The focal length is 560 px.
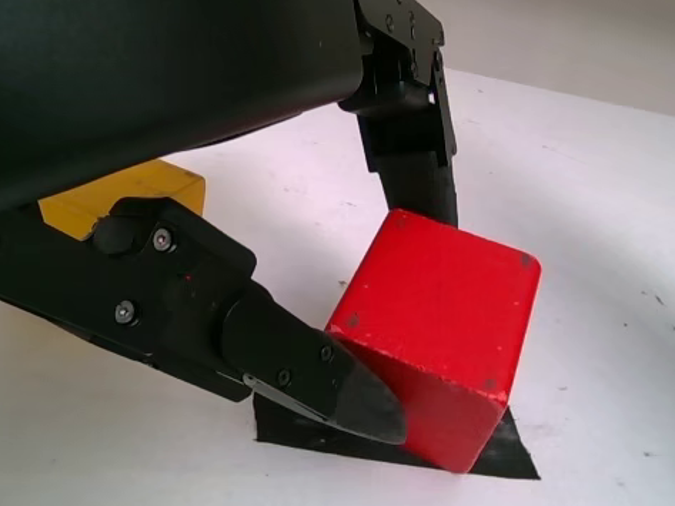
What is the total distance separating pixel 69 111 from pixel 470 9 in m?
0.520

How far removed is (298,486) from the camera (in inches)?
6.27

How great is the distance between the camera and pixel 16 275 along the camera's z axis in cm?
7.1

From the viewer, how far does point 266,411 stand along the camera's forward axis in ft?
0.575

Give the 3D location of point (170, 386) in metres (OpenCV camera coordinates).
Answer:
(-0.051, 0.041, 0.172)

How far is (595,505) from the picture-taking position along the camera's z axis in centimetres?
18.7

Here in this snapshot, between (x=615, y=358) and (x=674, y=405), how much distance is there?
0.027m

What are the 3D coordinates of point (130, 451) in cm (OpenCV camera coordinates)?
(-5.6, 5.4, 15.3)

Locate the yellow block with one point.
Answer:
(130, 191)

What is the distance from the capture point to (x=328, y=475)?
0.165 m

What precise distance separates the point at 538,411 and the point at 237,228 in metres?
0.147

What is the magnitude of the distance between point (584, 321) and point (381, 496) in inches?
6.10

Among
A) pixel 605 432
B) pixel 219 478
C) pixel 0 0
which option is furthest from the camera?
pixel 605 432

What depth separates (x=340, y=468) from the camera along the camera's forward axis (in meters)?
0.168

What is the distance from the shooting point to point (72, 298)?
77mm

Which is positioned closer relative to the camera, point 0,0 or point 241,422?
point 0,0

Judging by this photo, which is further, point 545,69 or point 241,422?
point 545,69

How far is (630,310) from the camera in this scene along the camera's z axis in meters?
0.292
